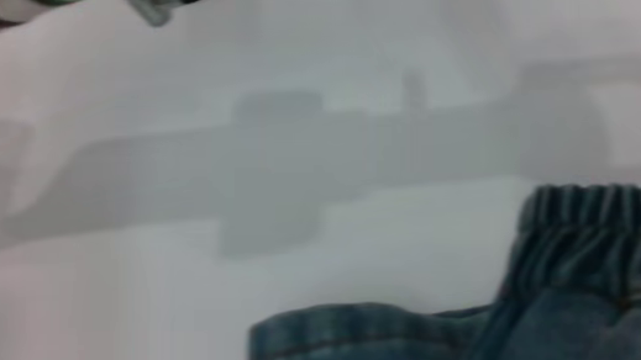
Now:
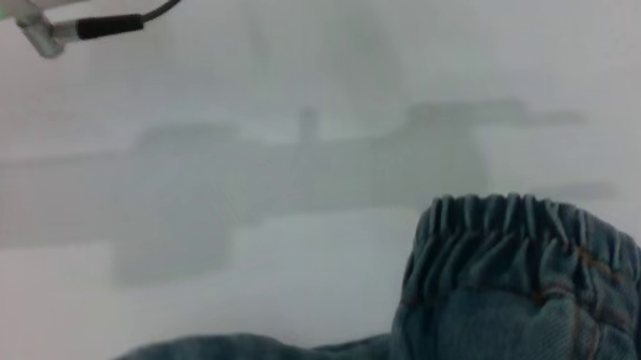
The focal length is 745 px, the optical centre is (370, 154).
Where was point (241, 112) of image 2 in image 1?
[345, 81]
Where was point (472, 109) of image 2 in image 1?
[587, 67]
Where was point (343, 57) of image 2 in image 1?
[448, 16]
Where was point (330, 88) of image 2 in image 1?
[434, 50]
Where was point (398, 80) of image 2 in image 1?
[506, 39]
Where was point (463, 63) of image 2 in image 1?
[577, 16]
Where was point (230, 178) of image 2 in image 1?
[336, 150]
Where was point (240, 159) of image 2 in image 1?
[345, 130]
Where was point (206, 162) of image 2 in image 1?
[313, 134]
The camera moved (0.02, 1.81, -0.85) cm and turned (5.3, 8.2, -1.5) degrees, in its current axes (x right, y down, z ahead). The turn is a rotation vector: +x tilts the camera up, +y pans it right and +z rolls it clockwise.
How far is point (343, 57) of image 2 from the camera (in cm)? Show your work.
Match in image 1: (448, 16)
Lens distortion: small
With the camera's turn undone = (448, 16) rotated by (-5.3, -8.2, 1.5) degrees = (343, 88)
Shift in y = 88 - 57 = 31 px
Pixels from centre = 88 - 154 = -66 px
Depth = (focal length * move down - pixels from centre * move ahead) / shift = (745 * 1.81 - (-66) * (-0.85)) / 31 = (1348.45 - 56.1) / 31 = 1292.35 / 31 = 41.7 cm
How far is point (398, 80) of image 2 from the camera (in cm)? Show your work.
Match in image 1: (506, 39)
Lens distortion: small
With the camera's turn undone = (506, 39) rotated by (-5.3, -8.2, 1.5) degrees = (399, 112)
Shift in y = 112 - 80 = 32 px
Pixels from centre = 112 - 154 = -42 px
Depth = (focal length * move down - pixels from centre * move ahead) / shift = (745 * 1.81 - (-42) * (-0.85)) / 32 = (1348.45 - 35.7) / 32 = 1312.75 / 32 = 41.0 cm
